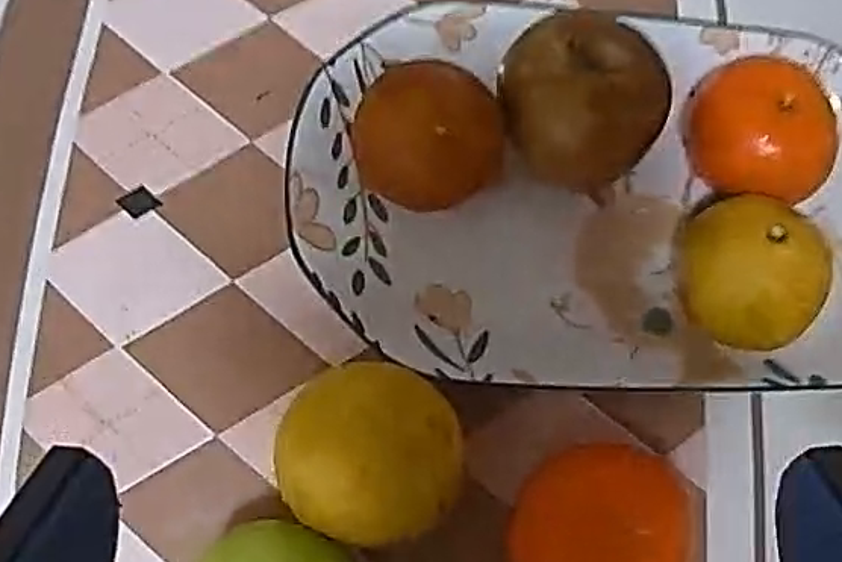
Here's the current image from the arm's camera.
Can you see whether the lemon near (370,453) or the oval floral plate is farther from the camera?
Answer:
The oval floral plate.
How wide does the hand have to open to take the lemon near (370,453)?
Answer:
Approximately 6 cm.
What distance separates the dark orange near (604,515) from the camera?
Answer:
Approximately 28 cm.
